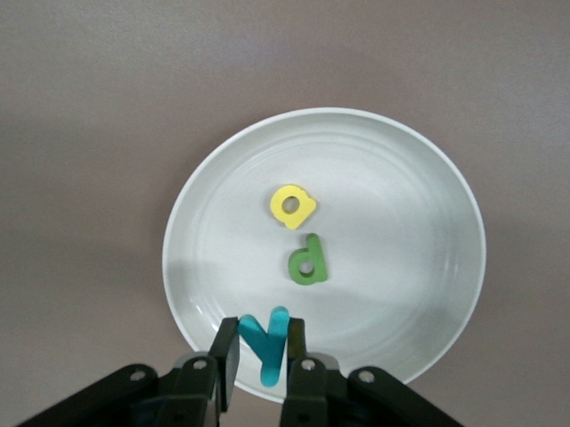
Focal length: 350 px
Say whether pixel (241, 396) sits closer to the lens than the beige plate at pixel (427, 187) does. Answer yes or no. no
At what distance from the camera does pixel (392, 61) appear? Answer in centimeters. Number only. 20.5
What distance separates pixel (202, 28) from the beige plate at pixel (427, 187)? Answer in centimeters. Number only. 16.4
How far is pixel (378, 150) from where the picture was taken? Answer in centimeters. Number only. 20.6
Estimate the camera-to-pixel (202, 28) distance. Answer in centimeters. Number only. 20.0
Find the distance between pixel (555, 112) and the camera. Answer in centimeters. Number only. 21.3
